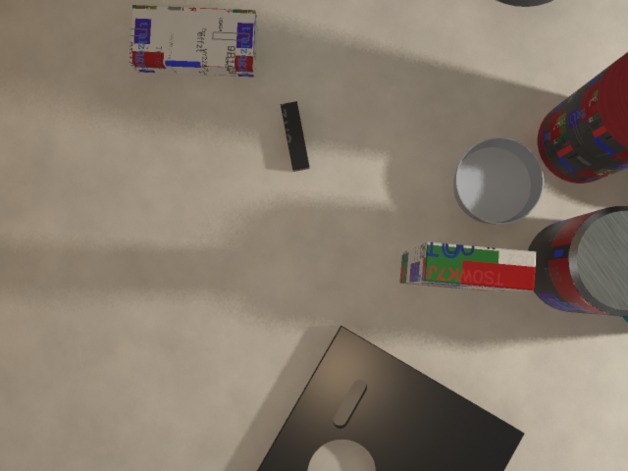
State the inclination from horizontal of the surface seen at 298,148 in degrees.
0
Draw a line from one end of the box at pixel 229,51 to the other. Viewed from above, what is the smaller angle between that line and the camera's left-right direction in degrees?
2
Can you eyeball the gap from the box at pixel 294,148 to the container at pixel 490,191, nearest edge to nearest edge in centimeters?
11.6
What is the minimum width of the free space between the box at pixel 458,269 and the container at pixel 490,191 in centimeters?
2.7
